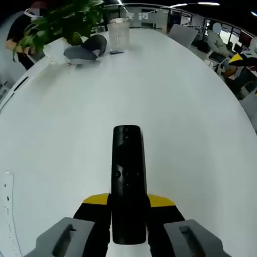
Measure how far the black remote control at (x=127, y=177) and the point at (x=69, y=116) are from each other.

approximately 15 centimeters

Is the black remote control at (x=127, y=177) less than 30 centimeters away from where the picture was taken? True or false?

true

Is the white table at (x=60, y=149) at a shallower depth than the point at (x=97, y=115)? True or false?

true

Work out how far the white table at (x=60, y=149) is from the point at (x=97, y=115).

approximately 8 centimeters

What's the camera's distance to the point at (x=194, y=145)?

approximately 15 centimeters

